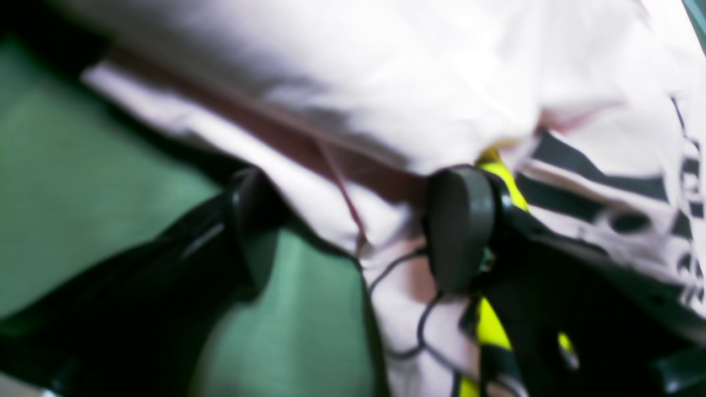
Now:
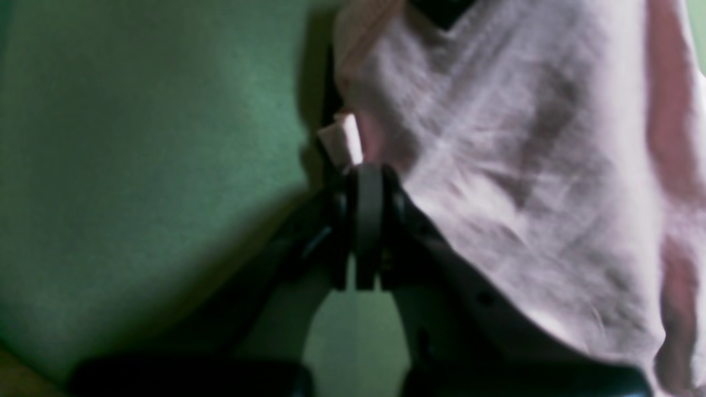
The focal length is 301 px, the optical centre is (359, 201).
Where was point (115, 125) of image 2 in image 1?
out of view
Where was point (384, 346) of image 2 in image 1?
out of view
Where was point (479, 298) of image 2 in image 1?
on the gripper
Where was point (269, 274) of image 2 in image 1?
on the gripper
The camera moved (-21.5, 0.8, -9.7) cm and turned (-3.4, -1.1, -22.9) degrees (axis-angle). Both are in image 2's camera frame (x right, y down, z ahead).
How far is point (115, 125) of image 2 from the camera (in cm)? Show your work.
Match in image 1: out of view, so can't triangulate
Depth by eye ≈ 10.2 cm
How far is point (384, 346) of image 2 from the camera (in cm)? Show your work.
Match in image 1: out of view, so can't triangulate
Depth by eye ≈ 14.7 cm
